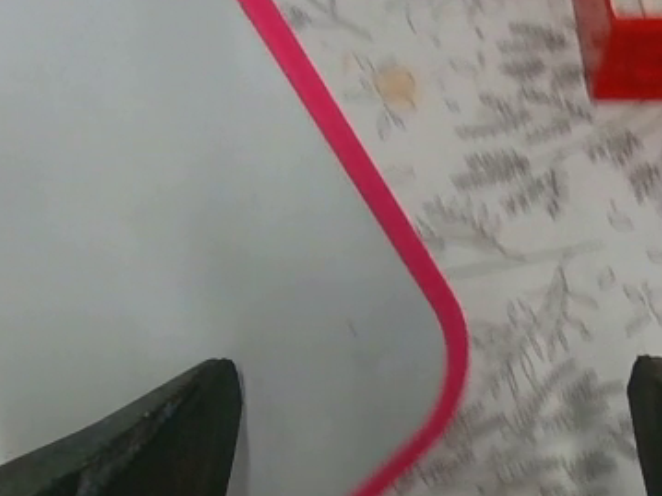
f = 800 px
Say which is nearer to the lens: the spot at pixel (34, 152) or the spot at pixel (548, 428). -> The spot at pixel (34, 152).
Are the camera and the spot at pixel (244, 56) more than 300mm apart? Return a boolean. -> False
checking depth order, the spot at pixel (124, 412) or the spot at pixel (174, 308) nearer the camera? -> The spot at pixel (124, 412).
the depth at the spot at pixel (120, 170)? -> 146mm.
